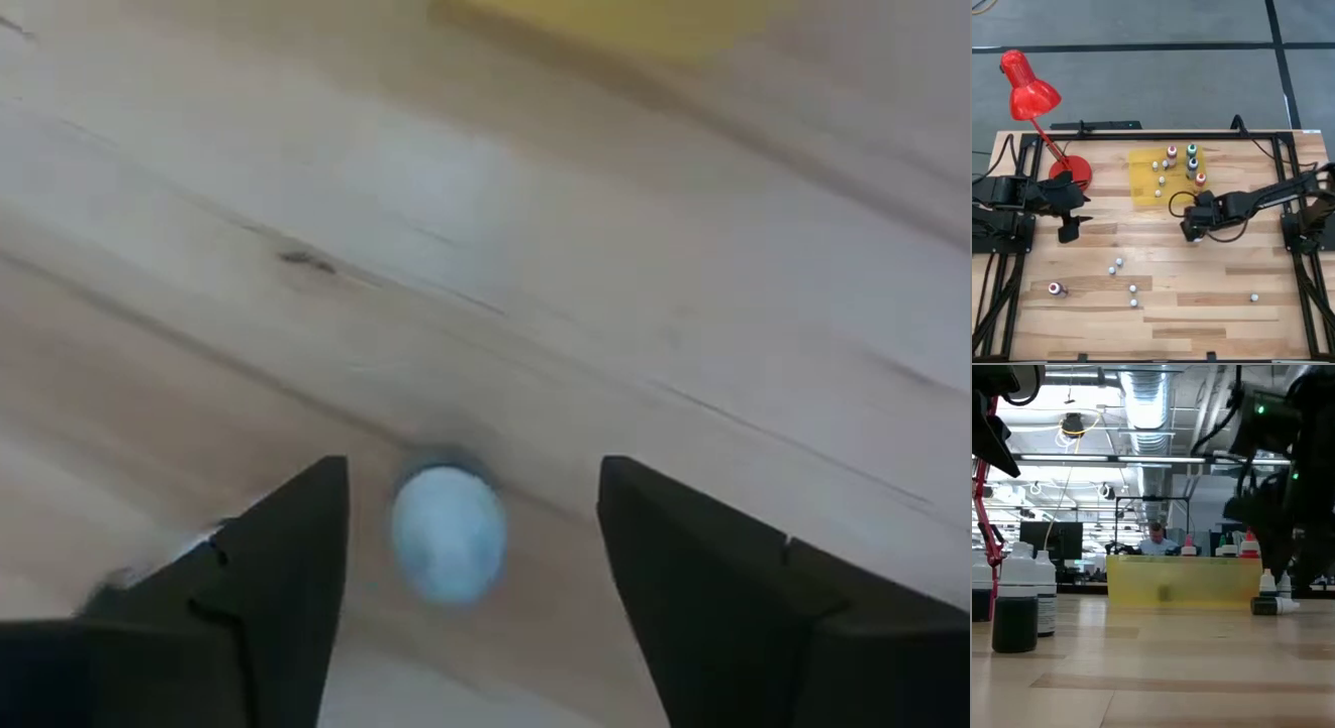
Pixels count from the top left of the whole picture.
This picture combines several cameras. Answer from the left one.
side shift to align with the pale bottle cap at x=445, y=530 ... Left by 0.5 cm
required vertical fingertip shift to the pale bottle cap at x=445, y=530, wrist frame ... Down by 0.8 cm
